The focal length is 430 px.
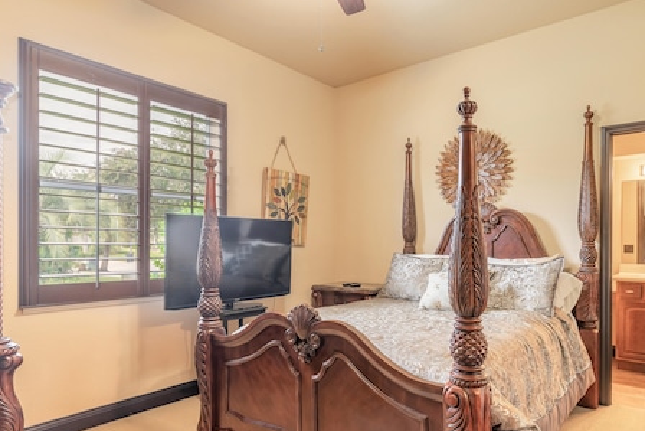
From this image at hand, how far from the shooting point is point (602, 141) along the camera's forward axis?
10.1 ft

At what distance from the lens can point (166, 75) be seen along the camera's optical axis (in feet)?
11.5

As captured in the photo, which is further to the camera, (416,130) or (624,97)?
(416,130)

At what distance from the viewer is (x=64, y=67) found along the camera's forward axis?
9.79 feet

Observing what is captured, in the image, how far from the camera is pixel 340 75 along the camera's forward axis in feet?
15.1

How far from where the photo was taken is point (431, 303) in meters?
2.88

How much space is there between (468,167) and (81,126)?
8.69ft

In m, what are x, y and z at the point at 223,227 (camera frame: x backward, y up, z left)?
(-3.35, -0.10, 0.73)

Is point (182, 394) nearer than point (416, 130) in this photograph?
Yes

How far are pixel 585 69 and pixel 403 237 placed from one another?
2.03 metres

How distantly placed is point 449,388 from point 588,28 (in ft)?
10.4

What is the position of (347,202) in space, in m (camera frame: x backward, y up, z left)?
(-4.75, 0.13, -0.30)

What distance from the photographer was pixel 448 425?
1386 mm

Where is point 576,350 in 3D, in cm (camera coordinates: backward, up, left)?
(-262, -90, -169)

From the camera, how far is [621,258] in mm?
4308

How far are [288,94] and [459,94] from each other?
5.52 feet

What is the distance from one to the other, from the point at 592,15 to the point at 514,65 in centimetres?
64

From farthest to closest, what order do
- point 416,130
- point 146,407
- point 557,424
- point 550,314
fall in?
1. point 416,130
2. point 146,407
3. point 550,314
4. point 557,424

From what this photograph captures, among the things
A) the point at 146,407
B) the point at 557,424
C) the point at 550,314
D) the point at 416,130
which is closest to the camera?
the point at 557,424

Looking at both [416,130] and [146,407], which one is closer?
[146,407]

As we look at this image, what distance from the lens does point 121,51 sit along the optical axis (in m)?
3.27

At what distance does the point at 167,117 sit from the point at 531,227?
3.01 meters

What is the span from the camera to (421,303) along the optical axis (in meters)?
2.97
